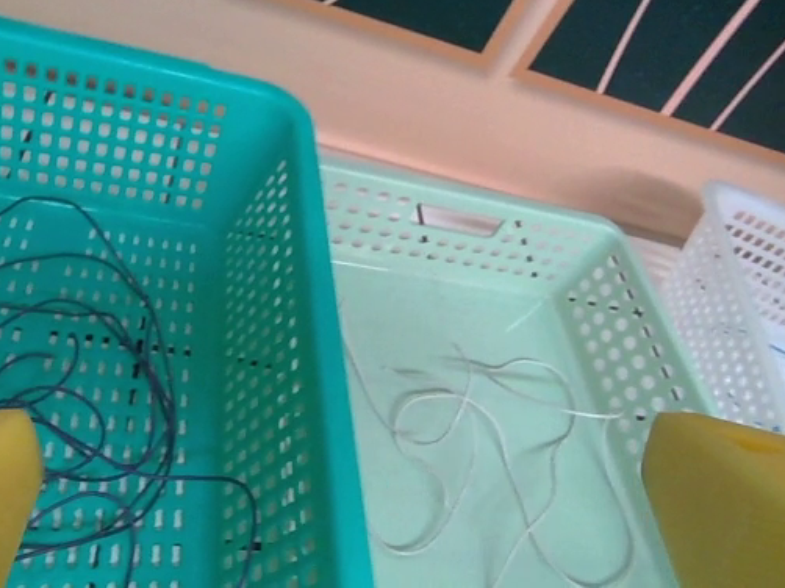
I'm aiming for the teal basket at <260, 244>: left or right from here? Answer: left
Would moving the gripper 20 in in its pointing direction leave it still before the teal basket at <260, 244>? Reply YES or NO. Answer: NO
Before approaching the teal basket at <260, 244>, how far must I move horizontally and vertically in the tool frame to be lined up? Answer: left 1.7 in, down 3.8 in
